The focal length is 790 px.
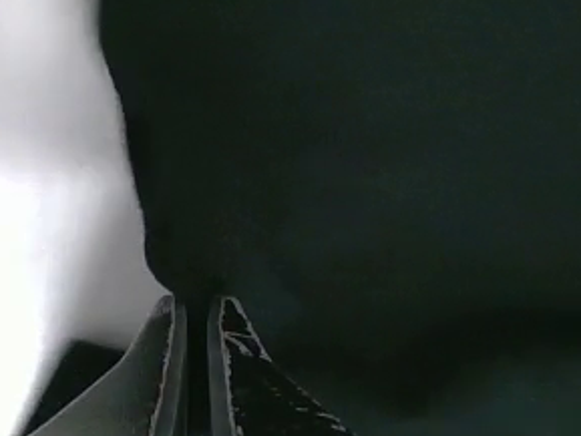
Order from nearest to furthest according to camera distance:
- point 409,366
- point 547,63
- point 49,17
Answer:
point 49,17, point 547,63, point 409,366

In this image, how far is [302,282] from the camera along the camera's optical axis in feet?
0.636

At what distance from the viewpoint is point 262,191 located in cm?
18.1

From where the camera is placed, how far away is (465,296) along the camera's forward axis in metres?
0.201

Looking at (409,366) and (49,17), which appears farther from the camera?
(409,366)

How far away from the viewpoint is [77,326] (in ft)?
0.623

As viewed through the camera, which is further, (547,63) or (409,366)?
(409,366)

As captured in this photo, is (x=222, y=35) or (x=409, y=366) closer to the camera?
(x=222, y=35)

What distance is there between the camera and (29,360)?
7.56 inches

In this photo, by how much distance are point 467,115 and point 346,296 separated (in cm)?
5.2

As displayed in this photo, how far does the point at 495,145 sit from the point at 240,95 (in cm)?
5.9

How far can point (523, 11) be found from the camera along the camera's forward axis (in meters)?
0.170

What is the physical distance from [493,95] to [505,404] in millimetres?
86

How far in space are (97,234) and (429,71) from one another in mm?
82

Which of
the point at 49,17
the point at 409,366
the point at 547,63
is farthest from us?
the point at 409,366

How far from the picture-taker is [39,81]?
15.9 cm

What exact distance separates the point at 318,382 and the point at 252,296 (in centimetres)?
3.2

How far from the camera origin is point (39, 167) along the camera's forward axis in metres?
0.168

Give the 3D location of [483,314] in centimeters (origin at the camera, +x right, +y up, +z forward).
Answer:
(4.8, -2.4, 20.4)

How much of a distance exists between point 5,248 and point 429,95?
101mm

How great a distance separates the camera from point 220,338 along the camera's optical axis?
11.8cm

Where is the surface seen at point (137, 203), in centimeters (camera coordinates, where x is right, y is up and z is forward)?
(-3.5, 0.3, 17.7)

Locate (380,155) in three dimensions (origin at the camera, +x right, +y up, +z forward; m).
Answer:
(0.020, 0.014, 0.182)
